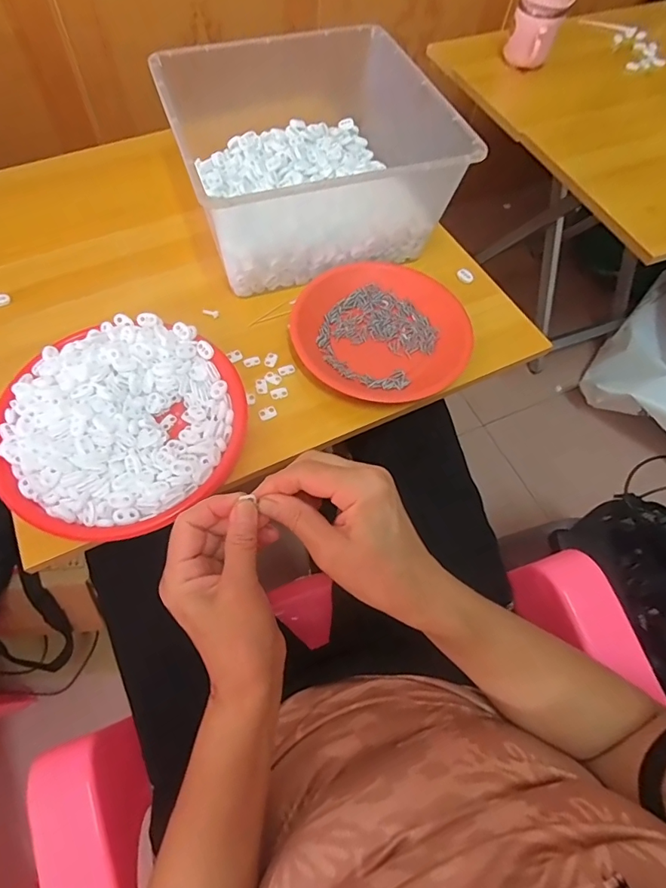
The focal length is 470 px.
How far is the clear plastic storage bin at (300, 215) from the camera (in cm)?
56.2
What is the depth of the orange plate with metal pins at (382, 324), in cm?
53.3
